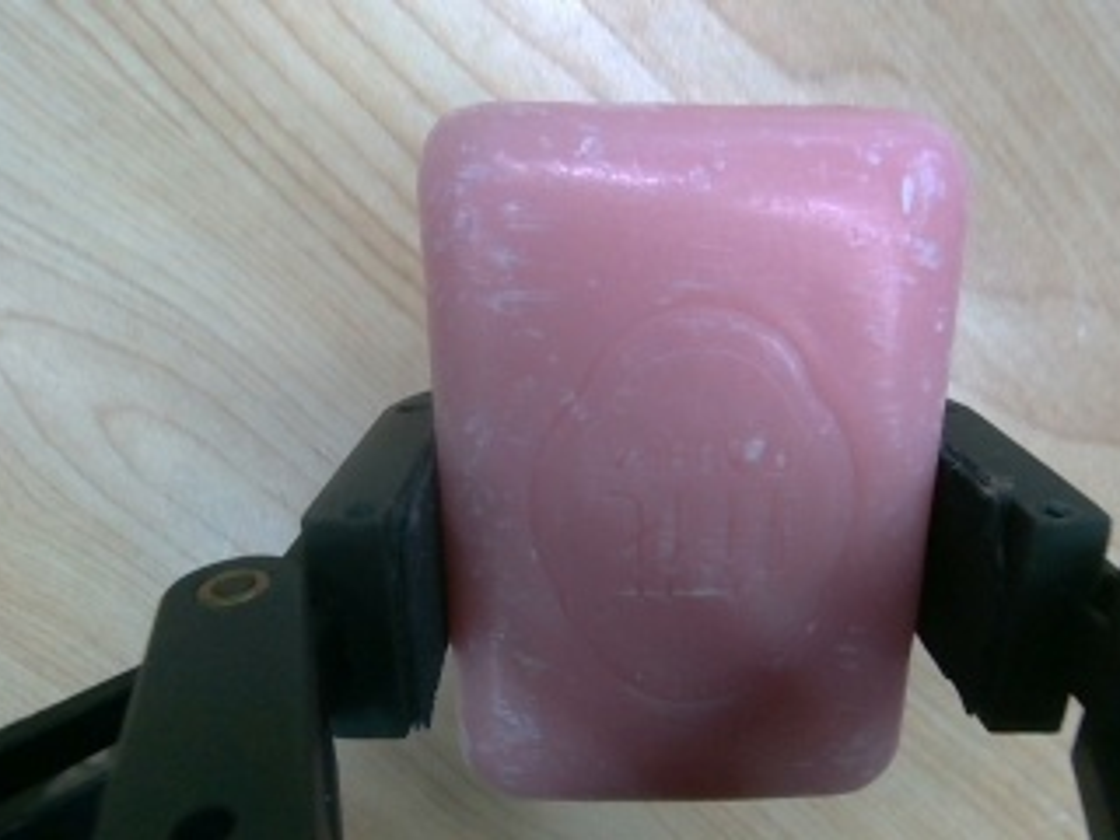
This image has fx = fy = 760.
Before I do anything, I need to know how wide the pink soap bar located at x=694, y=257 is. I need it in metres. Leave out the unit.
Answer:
0.048
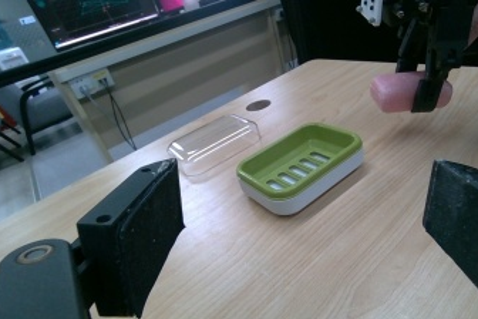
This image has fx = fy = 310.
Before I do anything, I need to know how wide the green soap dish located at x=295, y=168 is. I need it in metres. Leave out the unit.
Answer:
0.135
